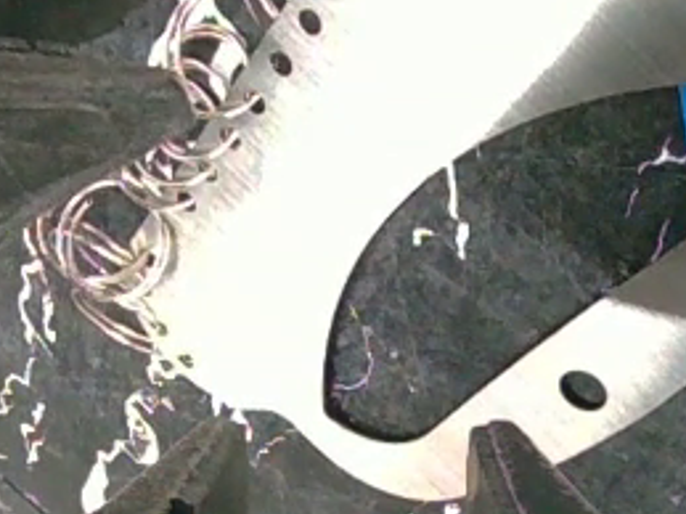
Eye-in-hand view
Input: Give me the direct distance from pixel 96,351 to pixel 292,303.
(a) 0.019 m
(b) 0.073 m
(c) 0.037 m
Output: b
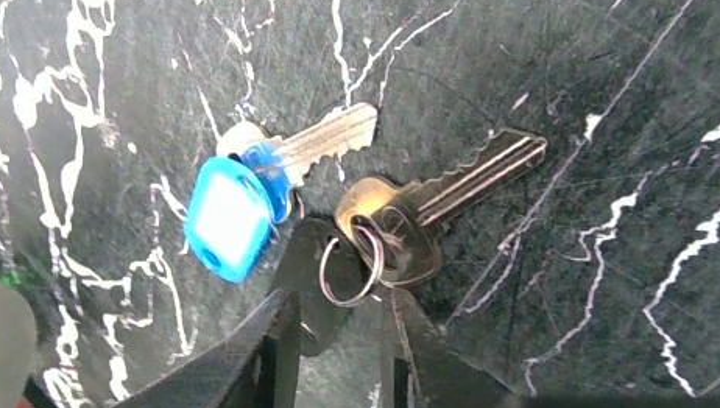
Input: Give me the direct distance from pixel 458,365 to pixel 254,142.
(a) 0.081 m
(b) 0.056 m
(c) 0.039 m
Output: a
